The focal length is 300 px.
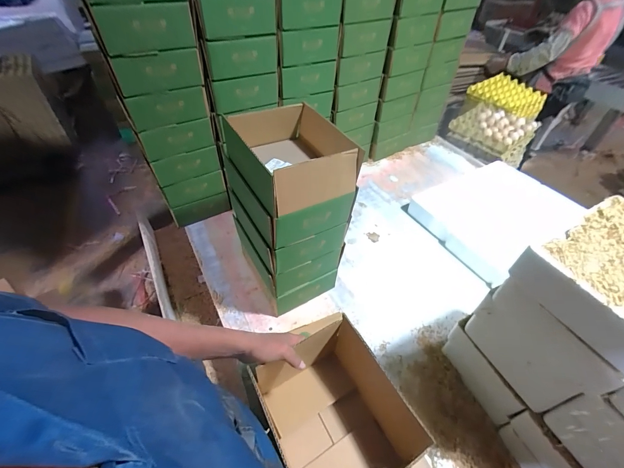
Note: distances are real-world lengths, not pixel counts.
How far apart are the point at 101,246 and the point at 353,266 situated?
170.3cm

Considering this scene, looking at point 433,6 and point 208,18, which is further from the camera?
point 433,6

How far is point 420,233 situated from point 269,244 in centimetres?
61.9

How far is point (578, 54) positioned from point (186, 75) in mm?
2002

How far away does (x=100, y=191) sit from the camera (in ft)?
7.263

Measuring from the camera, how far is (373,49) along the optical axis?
98.0 cm

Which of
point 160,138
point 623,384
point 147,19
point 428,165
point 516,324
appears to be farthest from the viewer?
point 428,165

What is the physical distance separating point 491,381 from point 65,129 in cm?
266.8

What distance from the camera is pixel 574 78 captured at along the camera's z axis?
5.570ft

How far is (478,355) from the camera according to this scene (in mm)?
626

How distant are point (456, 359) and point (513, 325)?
0.776 feet

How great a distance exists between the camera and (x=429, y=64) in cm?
113.4

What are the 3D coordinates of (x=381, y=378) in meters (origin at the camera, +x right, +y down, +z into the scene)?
(0.169, 0.352, 0.736)

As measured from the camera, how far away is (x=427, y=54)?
1.097 m

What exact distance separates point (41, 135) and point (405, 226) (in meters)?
2.425

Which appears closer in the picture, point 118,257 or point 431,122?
point 431,122

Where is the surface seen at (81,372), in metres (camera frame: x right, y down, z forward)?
(-0.152, 0.092, 0.200)

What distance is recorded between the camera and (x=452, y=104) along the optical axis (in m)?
1.942

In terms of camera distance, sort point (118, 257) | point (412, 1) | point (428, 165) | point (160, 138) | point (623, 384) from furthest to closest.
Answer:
point (118, 257)
point (428, 165)
point (412, 1)
point (160, 138)
point (623, 384)

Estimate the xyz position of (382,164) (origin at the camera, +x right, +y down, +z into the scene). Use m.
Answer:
(0.302, -0.296, 1.294)

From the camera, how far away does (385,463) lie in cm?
55.0

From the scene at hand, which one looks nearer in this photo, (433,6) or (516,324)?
(516,324)

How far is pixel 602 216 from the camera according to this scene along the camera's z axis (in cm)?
46.7
